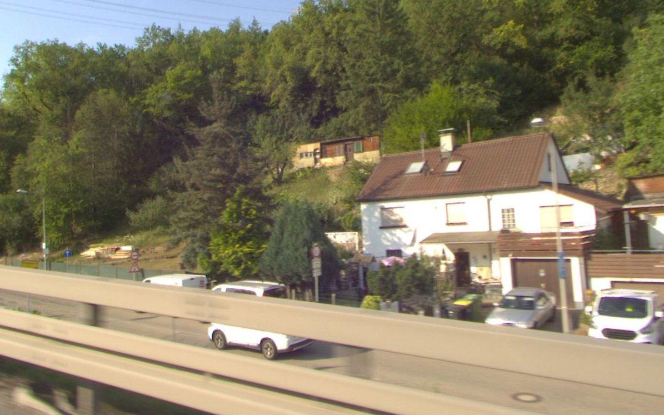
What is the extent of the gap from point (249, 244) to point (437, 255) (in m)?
9.62

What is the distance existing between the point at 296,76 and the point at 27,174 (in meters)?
32.5

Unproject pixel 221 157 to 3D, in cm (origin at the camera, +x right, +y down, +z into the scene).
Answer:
(-660, -287, 3212)

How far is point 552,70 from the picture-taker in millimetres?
55851

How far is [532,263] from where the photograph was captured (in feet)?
86.5

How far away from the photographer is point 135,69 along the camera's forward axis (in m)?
76.8

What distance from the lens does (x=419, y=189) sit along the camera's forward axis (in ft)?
107

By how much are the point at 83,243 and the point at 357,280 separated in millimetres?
34335

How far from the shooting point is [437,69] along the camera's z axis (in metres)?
58.5

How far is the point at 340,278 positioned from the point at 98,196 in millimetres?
37009

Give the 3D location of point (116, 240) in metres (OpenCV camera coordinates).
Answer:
(-21.63, 3.21, 53.45)

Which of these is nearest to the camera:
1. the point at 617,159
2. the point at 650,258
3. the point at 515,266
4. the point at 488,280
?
the point at 650,258

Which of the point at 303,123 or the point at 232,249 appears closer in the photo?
the point at 232,249

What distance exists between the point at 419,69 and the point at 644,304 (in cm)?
3596

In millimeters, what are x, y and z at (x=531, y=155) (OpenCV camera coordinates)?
(10759, -2738, 30486)

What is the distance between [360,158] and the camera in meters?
58.1

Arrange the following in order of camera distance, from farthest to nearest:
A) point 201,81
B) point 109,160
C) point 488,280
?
point 201,81
point 109,160
point 488,280

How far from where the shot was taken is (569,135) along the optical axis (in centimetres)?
4876

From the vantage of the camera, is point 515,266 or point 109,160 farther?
point 109,160

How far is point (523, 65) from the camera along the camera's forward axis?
6054 centimetres

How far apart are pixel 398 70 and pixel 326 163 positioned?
14249mm

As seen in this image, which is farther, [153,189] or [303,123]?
[303,123]

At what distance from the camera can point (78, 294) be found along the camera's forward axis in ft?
121
